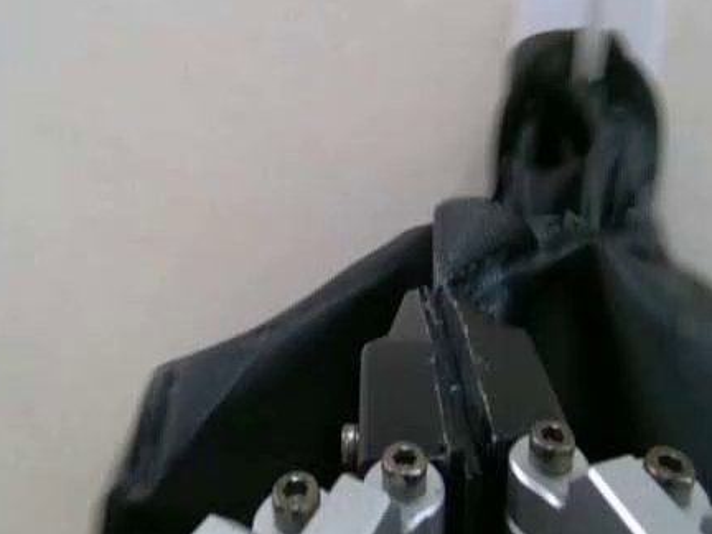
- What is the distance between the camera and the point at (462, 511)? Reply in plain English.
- It's about 3.6 inches away.
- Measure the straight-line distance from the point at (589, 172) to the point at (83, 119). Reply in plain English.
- Approximately 8.8 inches.
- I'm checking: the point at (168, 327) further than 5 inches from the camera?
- yes
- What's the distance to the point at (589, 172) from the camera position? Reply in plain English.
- 6.3 inches from the camera.
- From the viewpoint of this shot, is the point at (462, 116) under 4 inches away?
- no
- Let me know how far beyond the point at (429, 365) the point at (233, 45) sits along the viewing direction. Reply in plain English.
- It's 5.2 inches farther away.
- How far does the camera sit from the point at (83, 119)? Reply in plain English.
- 10.2 inches from the camera.
